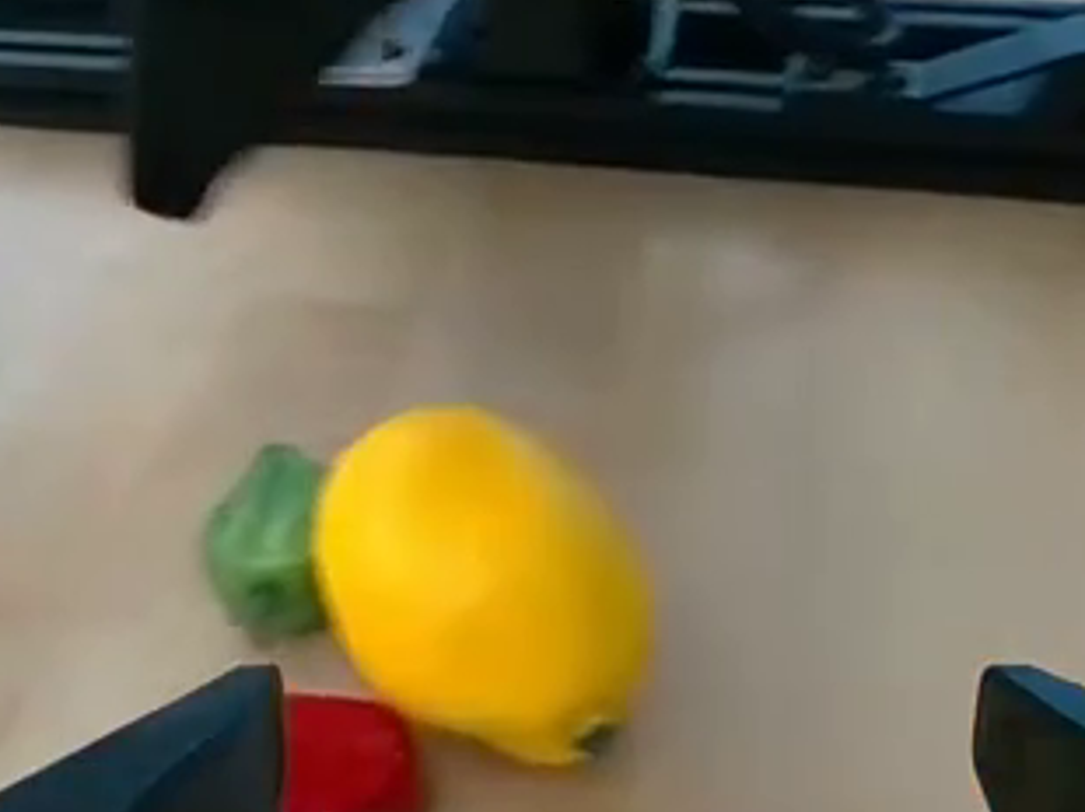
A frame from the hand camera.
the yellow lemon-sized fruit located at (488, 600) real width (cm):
6
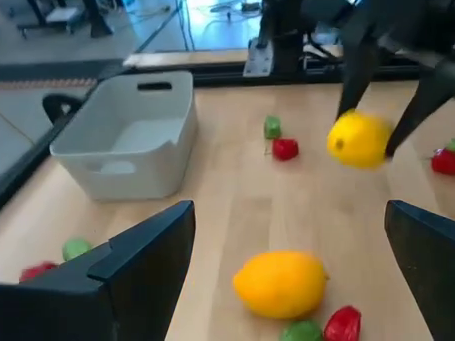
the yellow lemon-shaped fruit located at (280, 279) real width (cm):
5
